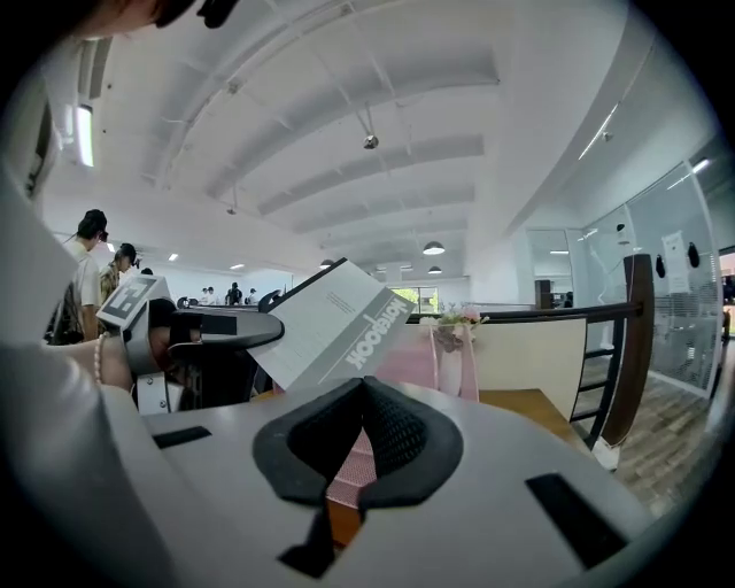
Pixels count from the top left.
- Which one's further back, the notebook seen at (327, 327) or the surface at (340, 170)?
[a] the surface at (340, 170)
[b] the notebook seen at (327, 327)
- [a]
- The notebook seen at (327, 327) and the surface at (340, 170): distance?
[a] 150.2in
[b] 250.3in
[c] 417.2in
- [a]
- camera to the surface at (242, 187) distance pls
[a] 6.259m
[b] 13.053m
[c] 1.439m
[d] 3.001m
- [d]
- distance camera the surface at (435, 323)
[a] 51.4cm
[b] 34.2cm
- [a]
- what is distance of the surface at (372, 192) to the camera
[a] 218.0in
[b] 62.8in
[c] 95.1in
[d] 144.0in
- [d]
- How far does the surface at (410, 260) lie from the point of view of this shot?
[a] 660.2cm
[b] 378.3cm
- [a]
